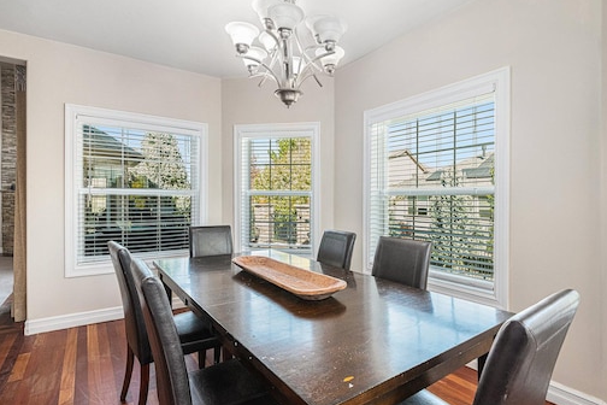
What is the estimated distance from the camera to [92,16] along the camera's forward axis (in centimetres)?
266

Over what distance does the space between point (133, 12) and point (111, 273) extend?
243 centimetres

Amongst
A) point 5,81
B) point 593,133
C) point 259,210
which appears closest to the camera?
point 593,133

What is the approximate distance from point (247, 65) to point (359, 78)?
1674mm

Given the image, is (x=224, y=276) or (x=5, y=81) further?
(x=5, y=81)

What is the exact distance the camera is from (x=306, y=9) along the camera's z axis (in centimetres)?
249

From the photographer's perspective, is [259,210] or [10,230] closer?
[259,210]

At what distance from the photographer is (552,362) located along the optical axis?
0.83m

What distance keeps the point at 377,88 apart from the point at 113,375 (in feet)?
10.5

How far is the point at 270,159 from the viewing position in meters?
3.91

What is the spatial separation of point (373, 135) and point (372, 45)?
826mm

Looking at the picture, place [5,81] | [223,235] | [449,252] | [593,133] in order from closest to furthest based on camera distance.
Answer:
1. [593,133]
2. [449,252]
3. [223,235]
4. [5,81]

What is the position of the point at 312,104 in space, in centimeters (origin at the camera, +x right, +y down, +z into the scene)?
(10, -111, 375)

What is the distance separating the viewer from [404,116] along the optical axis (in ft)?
9.63

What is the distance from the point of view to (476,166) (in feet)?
8.01

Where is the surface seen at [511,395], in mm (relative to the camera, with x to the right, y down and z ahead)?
(440, 410, 695)

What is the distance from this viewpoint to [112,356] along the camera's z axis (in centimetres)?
260

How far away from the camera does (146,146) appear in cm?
363

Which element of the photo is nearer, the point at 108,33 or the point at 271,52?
the point at 271,52

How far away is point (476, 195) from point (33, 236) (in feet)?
12.5

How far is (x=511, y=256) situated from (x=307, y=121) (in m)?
2.43

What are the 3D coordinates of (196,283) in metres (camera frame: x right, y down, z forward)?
(-0.60, 0.46, 1.86)

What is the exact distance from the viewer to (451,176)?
2608 millimetres
